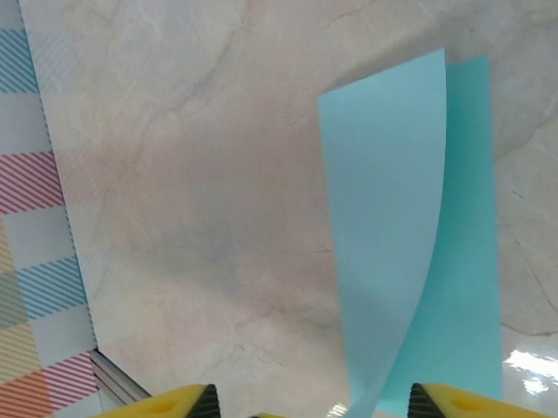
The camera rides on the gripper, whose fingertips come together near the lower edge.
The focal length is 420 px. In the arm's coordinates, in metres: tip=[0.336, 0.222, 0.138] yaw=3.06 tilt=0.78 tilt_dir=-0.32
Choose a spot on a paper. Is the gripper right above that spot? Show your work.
Paper: at (412, 330)
Going straight down, the gripper lands at: (518, 264)
Offset right in the picture ≈ -0.049 m
Offset up in the picture ≈ -0.050 m
Picture right, in the arm's axes = (cos(yaw), sin(yaw)) = (cos(3.06), sin(3.06)) = (-0.997, 0.082)
Picture up, in the arm's axes = (-sin(yaw), cos(yaw)) = (-0.082, -0.997)
Move = offset right * picture right + offset up * picture up = -0.049 * (-0.997, 0.082) + (-0.050) * (-0.082, -0.997) = (0.053, 0.046) m
New position = tip + move = (0.336, 0.222) + (0.053, 0.046) = (0.389, 0.268) m
Distance to move = sqrt(0.053^2 + 0.046^2) = 0.070 m
Lined up (within 0.02 m)? 0.070 >= 0.02, so no
